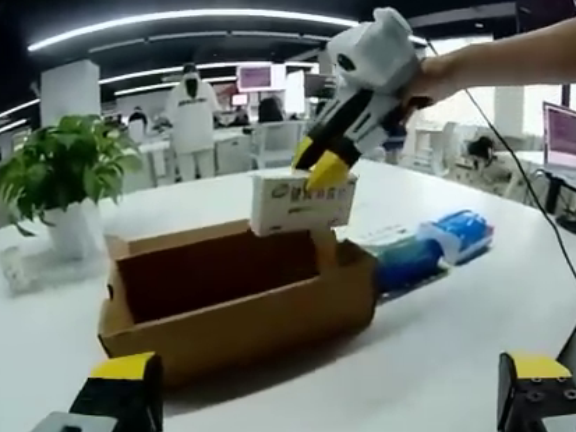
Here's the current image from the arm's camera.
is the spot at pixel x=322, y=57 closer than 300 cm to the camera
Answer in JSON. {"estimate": false}
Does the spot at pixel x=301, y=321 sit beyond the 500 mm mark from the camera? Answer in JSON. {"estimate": false}
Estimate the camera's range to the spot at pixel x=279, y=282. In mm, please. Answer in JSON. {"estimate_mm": 431}
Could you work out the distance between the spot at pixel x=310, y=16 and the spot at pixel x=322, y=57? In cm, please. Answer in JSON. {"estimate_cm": 222.4}
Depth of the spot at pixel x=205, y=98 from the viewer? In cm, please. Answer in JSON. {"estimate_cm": 269.0}
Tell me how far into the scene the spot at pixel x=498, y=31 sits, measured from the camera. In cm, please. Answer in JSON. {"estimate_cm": 340.1}
